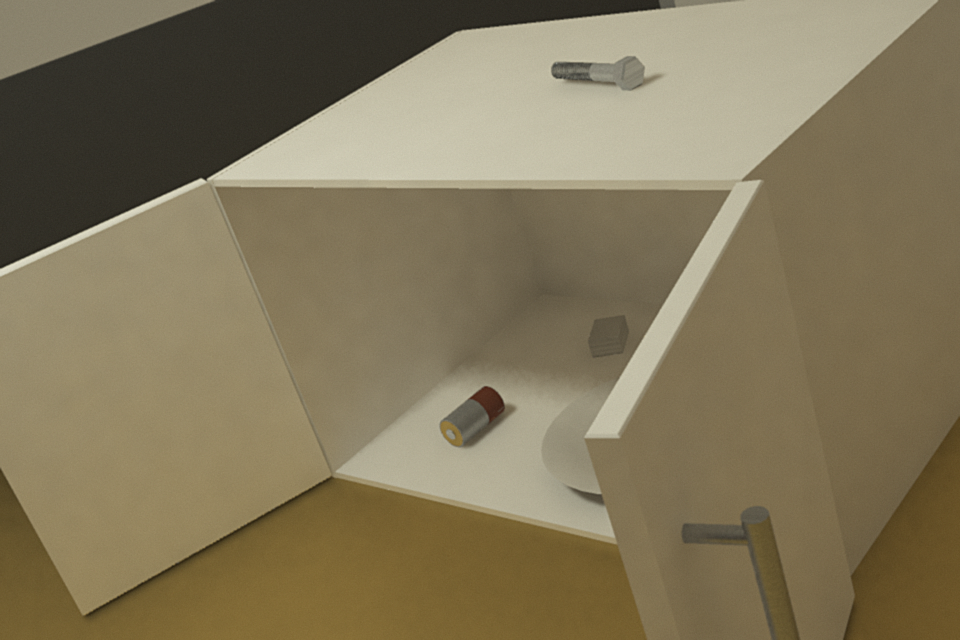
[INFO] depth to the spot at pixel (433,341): 1.085 metres
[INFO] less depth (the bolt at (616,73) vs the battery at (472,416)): the bolt
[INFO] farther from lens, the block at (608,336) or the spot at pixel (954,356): the block at (608,336)
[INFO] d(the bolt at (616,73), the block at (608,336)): 0.301 metres
